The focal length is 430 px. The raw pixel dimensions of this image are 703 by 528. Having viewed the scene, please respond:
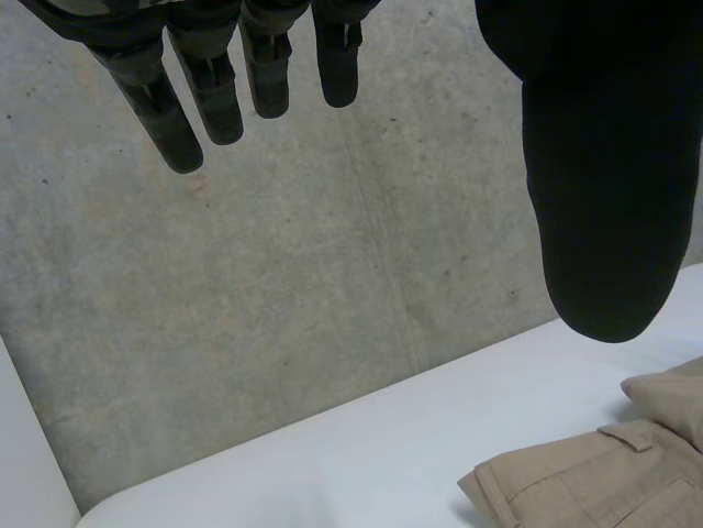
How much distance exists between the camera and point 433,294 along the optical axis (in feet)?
2.461

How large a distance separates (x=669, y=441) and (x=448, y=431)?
255mm

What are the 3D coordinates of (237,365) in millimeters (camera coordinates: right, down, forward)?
(-182, 156, 685)

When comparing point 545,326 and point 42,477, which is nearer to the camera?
point 42,477

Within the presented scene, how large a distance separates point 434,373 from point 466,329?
100 mm

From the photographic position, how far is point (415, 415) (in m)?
0.639

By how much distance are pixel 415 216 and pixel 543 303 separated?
0.301 metres

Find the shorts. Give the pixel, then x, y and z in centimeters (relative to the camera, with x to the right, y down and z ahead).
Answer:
[593,473], at (21.6, 18.5, 38.3)

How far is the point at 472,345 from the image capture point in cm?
77.5

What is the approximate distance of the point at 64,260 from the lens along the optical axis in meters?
0.615

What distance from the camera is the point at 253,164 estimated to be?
0.662 meters

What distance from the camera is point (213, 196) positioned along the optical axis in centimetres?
65.3

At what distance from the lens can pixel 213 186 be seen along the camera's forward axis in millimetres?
651

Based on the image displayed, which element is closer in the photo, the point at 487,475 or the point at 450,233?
the point at 487,475

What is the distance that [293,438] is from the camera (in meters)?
0.670

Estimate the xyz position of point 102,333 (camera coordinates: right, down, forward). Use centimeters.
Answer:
(-37.1, 9.8, 63.6)

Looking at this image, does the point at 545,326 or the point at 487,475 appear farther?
the point at 545,326

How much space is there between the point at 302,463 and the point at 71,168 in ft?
1.732
